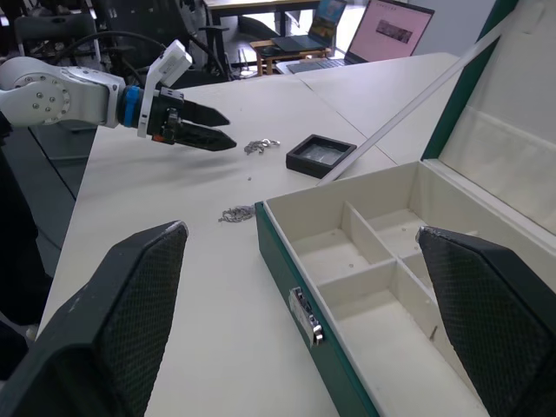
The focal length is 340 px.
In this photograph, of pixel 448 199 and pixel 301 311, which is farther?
pixel 448 199

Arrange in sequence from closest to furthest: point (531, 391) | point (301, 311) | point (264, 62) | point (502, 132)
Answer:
point (531, 391)
point (301, 311)
point (502, 132)
point (264, 62)

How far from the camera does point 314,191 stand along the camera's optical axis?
0.985 feet

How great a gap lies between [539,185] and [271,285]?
0.221m

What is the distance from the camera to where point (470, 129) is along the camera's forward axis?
300mm

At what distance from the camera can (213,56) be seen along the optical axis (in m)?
1.556

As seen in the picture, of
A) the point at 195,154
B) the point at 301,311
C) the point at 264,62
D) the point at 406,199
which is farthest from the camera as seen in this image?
the point at 264,62

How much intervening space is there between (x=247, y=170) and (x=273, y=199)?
0.158 metres

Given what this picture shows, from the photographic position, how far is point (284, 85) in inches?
26.83

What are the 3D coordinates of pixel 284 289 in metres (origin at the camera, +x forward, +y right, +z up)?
(0.266, 0.005, -0.063)

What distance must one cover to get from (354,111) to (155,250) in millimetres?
540

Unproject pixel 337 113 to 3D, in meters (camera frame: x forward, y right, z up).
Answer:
(0.562, 0.100, 0.160)

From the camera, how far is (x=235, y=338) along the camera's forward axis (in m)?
0.253

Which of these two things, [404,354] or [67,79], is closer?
[404,354]

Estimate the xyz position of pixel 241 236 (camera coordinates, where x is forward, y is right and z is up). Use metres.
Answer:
(0.340, -0.036, -0.027)

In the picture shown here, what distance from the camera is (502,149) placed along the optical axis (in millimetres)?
275

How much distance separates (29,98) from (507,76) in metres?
0.457

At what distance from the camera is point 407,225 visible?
1.088 feet

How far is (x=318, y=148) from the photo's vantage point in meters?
0.463

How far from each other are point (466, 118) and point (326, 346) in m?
0.240

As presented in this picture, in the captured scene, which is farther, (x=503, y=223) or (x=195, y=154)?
(x=195, y=154)

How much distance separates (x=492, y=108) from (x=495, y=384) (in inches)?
11.04

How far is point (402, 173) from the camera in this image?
12.79 inches
